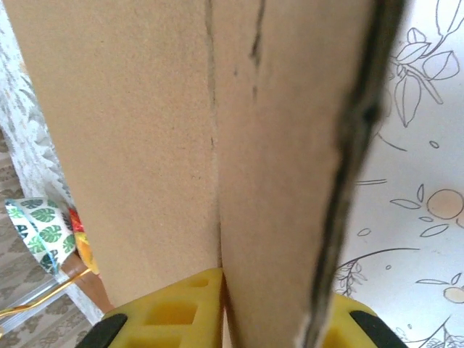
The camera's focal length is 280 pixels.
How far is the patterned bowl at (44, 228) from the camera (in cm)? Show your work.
Actual size ~ 9.3 cm
Edge pixels: (28, 198), (64, 260)
Size in the image = sqrt((64 - 28)**2 + (260 - 198)**2) = 72 px
Distance = focal length * actual size / size in the image = 280 * 9.3 / 72 = 36.2 cm
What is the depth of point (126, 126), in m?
0.118
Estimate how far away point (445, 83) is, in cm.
9.0
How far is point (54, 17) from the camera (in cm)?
12.4
